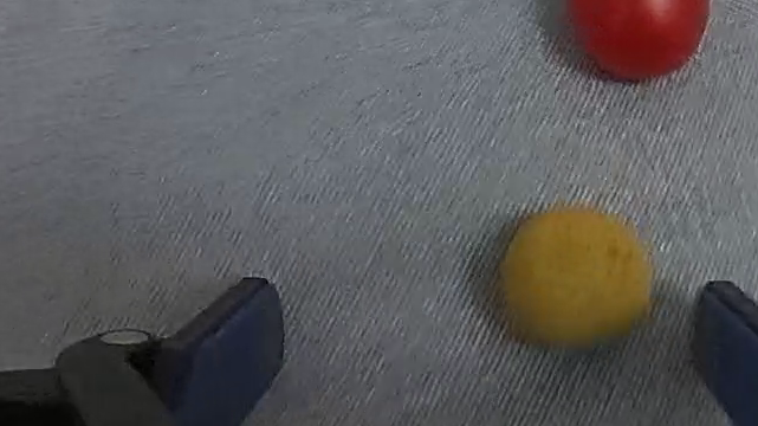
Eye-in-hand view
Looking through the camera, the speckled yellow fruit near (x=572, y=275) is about fifteen centimetres away.
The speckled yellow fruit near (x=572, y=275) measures three centimetres across.
